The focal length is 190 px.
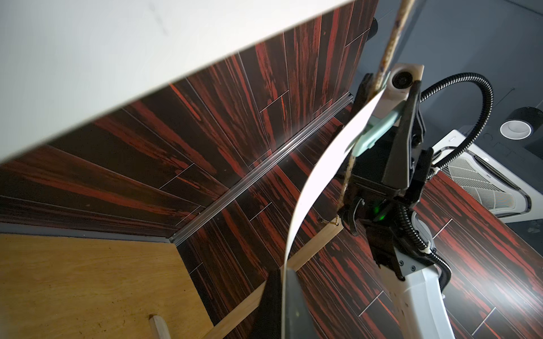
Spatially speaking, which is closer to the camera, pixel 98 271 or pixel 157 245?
pixel 98 271

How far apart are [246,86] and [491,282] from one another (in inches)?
34.66

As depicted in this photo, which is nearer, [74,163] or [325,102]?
[74,163]

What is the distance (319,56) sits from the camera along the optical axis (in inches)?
21.55

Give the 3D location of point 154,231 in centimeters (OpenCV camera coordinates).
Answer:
(-40.4, 18.3, 61.8)

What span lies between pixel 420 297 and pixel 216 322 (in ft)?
2.063

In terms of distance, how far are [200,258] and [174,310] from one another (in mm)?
214

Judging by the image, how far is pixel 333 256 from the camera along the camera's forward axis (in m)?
0.647

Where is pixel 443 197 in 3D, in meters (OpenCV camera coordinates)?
(0.573, 0.085, 0.659)

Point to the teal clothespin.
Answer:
(379,129)

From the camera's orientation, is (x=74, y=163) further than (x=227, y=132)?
No

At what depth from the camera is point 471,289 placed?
0.568 metres

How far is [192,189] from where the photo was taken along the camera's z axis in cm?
59.1

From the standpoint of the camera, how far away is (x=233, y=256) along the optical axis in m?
0.691

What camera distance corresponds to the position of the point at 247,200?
748 millimetres

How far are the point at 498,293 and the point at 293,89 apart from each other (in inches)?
32.63

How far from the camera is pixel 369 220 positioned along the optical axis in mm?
267

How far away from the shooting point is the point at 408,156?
0.488ft
